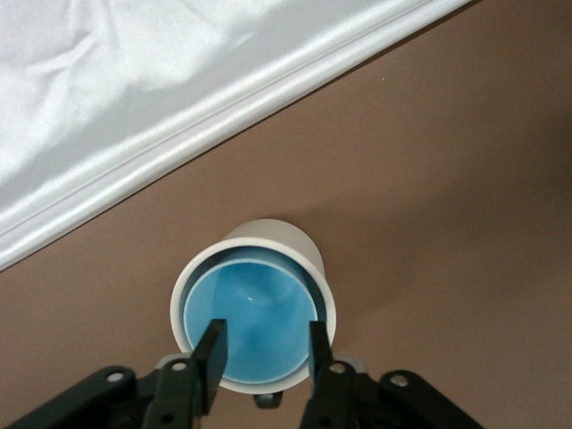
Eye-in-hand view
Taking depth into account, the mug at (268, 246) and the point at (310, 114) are 11 cm apart.
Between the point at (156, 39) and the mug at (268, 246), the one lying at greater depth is the point at (156, 39).
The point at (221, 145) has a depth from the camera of 26 cm.
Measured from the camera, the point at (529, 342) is 27 cm away.
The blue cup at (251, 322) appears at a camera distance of 25 cm.
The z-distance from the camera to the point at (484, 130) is 24 cm.
